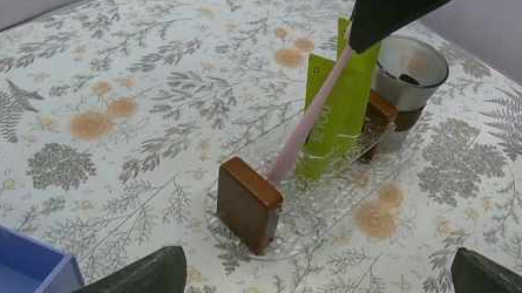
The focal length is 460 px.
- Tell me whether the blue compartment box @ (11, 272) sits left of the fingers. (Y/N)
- Y
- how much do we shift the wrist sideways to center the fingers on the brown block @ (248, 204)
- left by 6.3 centimeters
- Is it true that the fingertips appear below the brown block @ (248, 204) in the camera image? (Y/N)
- Y
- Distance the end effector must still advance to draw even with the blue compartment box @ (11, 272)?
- about 11.1 centimeters
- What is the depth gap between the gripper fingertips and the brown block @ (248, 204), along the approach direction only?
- about 16.5 centimeters
